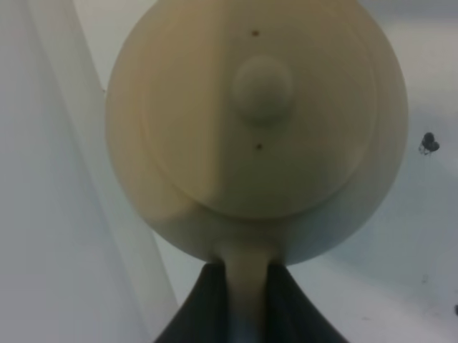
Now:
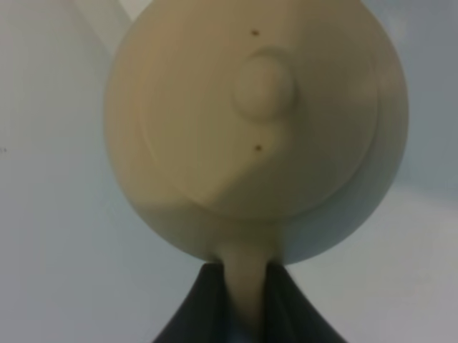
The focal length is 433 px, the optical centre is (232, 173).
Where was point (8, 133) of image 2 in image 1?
out of view
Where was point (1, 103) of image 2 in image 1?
out of view
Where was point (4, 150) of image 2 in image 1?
out of view
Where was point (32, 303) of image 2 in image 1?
out of view
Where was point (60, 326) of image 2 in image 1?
out of view
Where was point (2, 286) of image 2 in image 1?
out of view
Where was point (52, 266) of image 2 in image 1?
out of view
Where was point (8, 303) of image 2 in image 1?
out of view
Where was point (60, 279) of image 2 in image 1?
out of view
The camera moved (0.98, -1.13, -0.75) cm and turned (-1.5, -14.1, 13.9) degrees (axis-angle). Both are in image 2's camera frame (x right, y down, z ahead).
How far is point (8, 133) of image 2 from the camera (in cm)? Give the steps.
In image 1: out of view, so can't triangulate
Depth by eye ≈ 30.3 cm
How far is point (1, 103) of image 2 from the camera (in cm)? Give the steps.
In image 1: out of view, so can't triangulate
Depth by eye ≈ 29.3 cm
